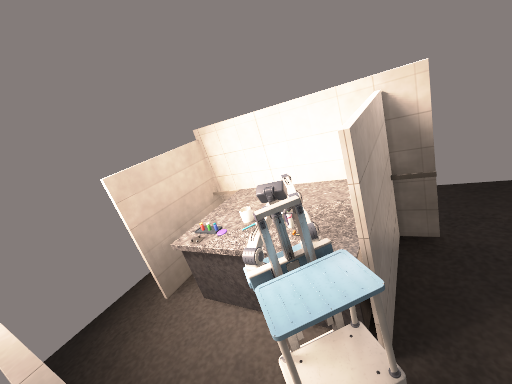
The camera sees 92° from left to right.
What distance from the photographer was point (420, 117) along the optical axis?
235.5cm

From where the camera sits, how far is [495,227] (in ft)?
8.625

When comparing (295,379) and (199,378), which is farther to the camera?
(199,378)

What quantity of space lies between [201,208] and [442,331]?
3067mm

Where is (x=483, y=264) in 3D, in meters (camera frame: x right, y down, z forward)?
(2.081, 0.663, 2.263)

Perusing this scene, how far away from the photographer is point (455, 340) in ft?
5.797

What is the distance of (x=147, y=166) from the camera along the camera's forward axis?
3.102 metres

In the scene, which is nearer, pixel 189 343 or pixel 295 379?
pixel 295 379

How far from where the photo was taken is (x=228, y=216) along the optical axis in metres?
2.885

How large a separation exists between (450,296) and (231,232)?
198.0 cm

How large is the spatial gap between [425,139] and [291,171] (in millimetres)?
1493

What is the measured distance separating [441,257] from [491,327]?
794 mm

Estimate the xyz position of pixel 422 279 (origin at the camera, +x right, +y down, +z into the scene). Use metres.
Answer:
(1.557, 0.818, 2.314)

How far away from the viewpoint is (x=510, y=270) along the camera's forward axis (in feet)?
6.986

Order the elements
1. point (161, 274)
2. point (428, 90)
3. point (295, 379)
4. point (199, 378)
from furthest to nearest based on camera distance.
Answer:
point (161, 274)
point (428, 90)
point (199, 378)
point (295, 379)

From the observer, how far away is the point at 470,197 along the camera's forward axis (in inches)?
127.34

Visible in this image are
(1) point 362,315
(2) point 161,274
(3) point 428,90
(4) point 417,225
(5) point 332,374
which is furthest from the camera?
(2) point 161,274

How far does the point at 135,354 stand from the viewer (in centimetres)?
253.2

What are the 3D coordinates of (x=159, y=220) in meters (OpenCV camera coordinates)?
(-1.244, 0.367, 3.189)

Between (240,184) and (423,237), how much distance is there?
246.1cm

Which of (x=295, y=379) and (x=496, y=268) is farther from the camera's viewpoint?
(x=496, y=268)

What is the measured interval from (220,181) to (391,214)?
251.4cm

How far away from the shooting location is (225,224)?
8.874 ft
